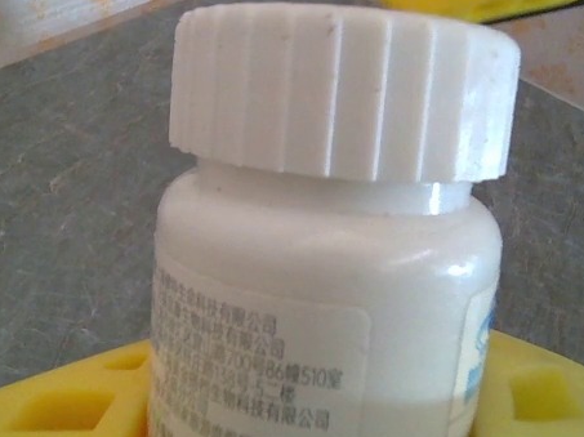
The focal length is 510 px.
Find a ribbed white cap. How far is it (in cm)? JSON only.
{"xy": [357, 93], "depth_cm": 5.4}
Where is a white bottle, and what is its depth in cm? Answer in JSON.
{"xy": [328, 250], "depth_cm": 5.5}
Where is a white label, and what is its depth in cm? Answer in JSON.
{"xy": [257, 392], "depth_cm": 5.7}
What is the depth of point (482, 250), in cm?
6.1
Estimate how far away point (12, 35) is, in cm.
47.8
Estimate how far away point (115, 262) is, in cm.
33.9
